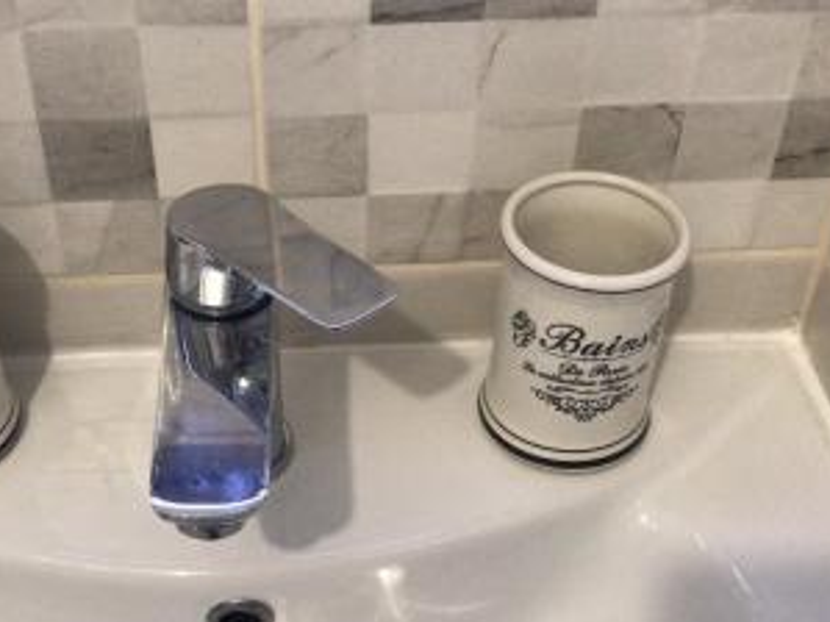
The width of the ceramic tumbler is 69 millimeters.
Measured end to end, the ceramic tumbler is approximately 119 millimeters.
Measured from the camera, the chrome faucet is 779 millimeters away.
